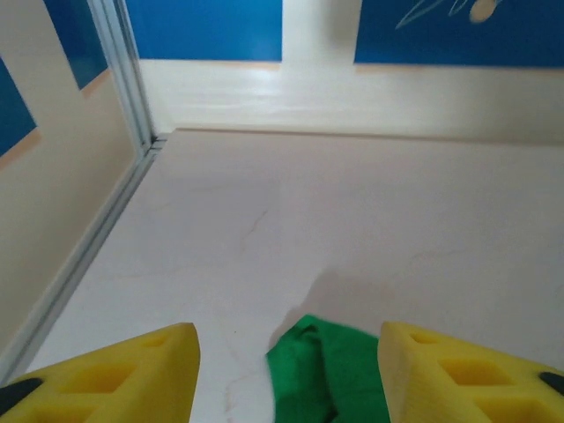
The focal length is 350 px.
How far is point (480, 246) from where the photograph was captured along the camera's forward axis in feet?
1.46

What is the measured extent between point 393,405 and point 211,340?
0.965 ft

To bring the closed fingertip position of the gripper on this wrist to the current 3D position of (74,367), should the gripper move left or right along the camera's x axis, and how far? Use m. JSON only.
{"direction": "left", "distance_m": 0.043}

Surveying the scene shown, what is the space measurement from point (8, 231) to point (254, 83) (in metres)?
0.43

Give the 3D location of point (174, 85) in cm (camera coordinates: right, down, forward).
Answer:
(-20.0, -23.0, 63.5)

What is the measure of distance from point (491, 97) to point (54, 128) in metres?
0.70

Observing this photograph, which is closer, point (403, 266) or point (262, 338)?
point (262, 338)

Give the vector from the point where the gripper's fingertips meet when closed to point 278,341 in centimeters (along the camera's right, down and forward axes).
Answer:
(-0.6, 9.6, 25.2)

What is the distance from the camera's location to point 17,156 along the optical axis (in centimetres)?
38.7

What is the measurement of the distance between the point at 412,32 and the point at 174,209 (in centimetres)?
46.8

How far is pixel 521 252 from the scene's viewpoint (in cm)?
43.7

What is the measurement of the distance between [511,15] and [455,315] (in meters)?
0.48

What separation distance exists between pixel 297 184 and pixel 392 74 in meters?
0.27

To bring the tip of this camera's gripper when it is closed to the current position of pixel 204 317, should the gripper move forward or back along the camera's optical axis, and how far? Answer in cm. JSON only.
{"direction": "forward", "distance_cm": 27.4}

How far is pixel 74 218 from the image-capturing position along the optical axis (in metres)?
0.49

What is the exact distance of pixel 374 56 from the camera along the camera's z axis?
1.915 feet

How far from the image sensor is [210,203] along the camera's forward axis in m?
0.51

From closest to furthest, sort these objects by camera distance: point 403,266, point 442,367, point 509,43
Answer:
point 442,367
point 403,266
point 509,43

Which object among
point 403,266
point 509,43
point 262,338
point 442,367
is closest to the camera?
point 442,367

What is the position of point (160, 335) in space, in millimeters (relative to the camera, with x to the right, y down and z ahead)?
(-30, 30, 84)

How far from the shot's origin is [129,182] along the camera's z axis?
556 millimetres

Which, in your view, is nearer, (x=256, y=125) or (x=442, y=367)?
(x=442, y=367)

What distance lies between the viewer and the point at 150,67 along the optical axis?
615mm

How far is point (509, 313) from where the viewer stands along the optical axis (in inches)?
14.65

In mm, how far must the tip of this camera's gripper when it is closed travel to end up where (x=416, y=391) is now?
35

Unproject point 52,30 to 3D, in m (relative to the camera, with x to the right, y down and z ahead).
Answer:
(-0.294, -0.231, 0.438)

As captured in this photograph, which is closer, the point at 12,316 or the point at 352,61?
the point at 12,316
